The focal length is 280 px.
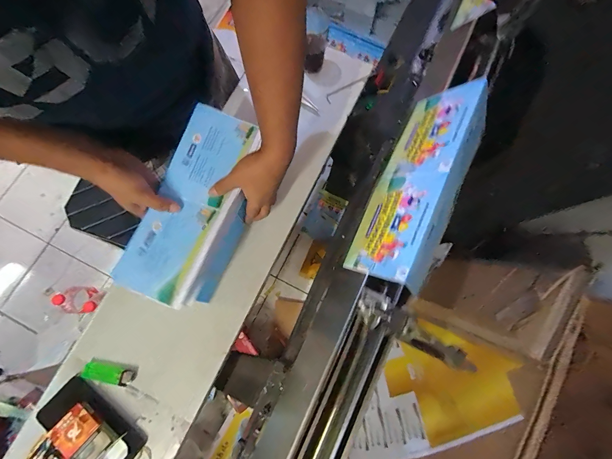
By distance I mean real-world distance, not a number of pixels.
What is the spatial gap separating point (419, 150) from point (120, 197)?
44.0 cm

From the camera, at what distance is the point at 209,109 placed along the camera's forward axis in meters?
0.453

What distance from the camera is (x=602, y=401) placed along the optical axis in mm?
533

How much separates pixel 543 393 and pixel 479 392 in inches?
5.71

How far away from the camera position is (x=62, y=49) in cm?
21.3

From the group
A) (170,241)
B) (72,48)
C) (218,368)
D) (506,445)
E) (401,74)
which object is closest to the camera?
(72,48)

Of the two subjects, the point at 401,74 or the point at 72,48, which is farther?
the point at 401,74

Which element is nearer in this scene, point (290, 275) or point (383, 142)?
point (383, 142)

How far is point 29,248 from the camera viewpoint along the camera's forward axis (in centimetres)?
113.3

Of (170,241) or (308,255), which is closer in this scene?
(170,241)

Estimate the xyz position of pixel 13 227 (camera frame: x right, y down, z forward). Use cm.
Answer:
(-121.2, -0.8, 115.5)

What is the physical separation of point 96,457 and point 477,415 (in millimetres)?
804

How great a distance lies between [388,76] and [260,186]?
0.604 meters

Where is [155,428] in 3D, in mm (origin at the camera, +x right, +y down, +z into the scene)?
(-240, 318, 445)

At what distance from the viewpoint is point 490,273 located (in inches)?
34.02

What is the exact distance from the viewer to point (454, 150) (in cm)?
36.1

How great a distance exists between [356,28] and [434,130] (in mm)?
1017

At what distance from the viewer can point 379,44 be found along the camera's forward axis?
3.733 feet

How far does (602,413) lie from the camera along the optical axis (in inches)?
20.74

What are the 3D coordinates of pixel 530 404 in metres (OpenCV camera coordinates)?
(0.500, 0.390, 0.621)

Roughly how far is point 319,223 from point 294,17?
88.6 cm

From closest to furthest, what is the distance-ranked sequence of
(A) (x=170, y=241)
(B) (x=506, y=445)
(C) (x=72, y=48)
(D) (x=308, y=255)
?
(C) (x=72, y=48) → (A) (x=170, y=241) → (B) (x=506, y=445) → (D) (x=308, y=255)

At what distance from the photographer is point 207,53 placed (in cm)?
48.9
